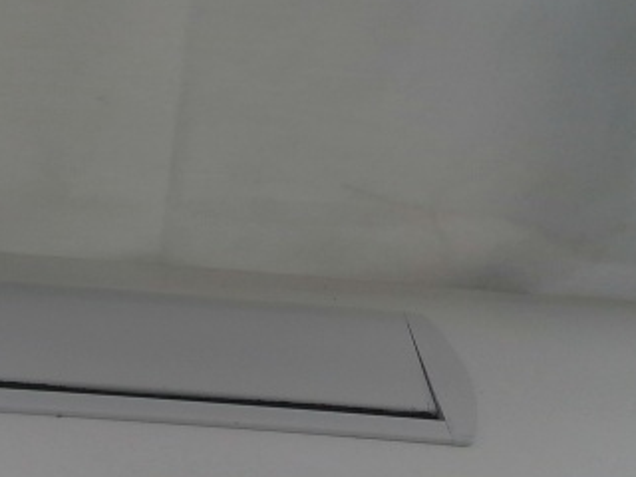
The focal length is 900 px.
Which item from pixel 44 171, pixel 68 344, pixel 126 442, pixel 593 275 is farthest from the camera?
pixel 593 275

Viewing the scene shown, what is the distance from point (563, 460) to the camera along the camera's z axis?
447mm

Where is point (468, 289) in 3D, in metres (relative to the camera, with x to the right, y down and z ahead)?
(0.095, 0.032, 0.594)

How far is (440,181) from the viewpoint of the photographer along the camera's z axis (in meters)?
0.561

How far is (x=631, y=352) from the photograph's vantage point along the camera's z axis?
0.556 metres

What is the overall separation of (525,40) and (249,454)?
0.279 meters

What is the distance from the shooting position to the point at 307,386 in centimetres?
46.6

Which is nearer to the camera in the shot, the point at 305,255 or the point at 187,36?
the point at 187,36

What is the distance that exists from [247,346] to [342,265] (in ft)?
0.376

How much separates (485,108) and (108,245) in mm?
244

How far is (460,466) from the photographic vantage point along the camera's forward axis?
1.414 ft

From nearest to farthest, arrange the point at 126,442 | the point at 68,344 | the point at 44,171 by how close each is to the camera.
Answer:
the point at 126,442
the point at 68,344
the point at 44,171

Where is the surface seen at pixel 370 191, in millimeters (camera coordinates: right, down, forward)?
(32, -29, 560)

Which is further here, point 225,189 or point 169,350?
point 225,189

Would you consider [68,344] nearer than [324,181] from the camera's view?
Yes

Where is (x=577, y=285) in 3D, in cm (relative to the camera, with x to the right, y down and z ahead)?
(16.5, 3.0, 60.6)

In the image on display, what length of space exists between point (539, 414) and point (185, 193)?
23.5cm

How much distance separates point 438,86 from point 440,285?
135mm

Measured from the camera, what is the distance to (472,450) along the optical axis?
44.3 centimetres

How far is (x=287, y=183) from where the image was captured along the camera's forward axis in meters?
0.551

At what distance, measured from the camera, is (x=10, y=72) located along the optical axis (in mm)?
497

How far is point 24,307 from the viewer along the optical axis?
49.5 cm

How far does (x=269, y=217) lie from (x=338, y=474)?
196mm
